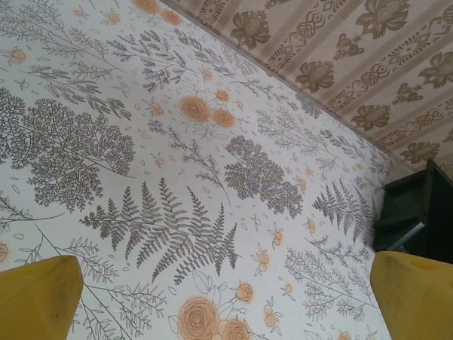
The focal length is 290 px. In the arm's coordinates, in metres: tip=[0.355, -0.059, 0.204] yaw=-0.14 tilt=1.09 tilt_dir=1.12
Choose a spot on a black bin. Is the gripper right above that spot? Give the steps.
Black bin: at (422, 212)
Spot straight below the gripper: (107, 310)
Error right in the picture ≈ 0.373 m
Error up in the picture ≈ 0.123 m
Picture right, in the arm's axes = (cos(yaw), sin(yaw)) = (cos(-0.14), sin(-0.14)) = (0.990, -0.140)
Picture up, in the arm's axes = (-sin(yaw), cos(yaw)) = (0.140, 0.990)
Move = error right × picture right + error up × picture up = 0.373 × (0.990, -0.140) + 0.123 × (0.140, 0.990) = (0.386, 0.070) m
Target = tip + move = (0.355, -0.059) + (0.386, 0.070) = (0.741, 0.011) m
Length of the move = √(0.386² + 0.070²) = 0.392 m
Lined up (within 0.02 m)? 0.392 ≥ 0.02, so no
